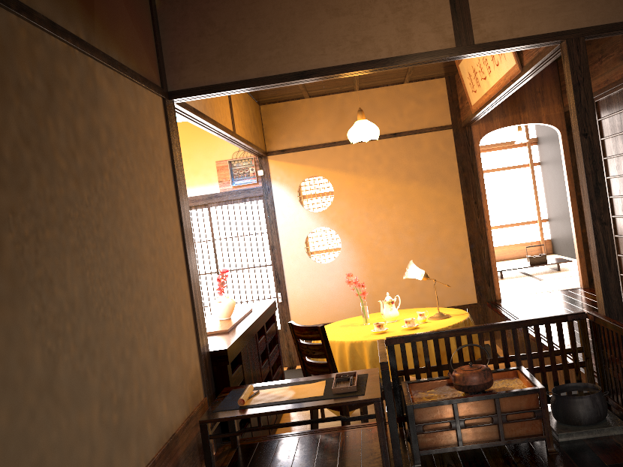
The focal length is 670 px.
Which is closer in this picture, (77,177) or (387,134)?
(77,177)

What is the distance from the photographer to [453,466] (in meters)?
3.07

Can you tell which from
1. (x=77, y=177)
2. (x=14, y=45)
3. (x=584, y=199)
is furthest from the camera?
(x=584, y=199)

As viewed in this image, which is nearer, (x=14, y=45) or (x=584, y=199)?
(x=14, y=45)

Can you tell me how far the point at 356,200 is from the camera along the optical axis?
7618mm

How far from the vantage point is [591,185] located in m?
3.63

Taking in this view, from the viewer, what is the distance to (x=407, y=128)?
755cm

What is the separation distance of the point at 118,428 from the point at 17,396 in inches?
28.0

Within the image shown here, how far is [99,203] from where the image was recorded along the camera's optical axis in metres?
2.64

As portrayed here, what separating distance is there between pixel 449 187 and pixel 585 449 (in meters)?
4.76

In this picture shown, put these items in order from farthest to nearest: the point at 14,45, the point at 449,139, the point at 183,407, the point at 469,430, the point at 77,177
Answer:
the point at 449,139 → the point at 183,407 → the point at 469,430 → the point at 77,177 → the point at 14,45

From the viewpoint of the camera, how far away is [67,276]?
2.28m

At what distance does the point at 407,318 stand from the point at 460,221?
102 inches

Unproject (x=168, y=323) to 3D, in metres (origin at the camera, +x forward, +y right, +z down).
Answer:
(3.29, -0.70, 0.44)

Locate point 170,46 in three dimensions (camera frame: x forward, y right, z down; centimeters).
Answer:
(380, -80, -107)

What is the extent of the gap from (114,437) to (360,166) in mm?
5486

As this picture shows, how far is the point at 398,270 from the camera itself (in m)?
7.61

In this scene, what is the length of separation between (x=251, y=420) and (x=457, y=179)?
4.15 m

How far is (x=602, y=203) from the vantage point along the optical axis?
363 cm

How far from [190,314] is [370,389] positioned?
108 cm

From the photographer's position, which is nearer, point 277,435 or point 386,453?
point 386,453

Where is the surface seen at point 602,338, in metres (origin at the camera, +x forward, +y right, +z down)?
(3.46, 1.52, 0.55)

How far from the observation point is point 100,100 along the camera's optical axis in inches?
110
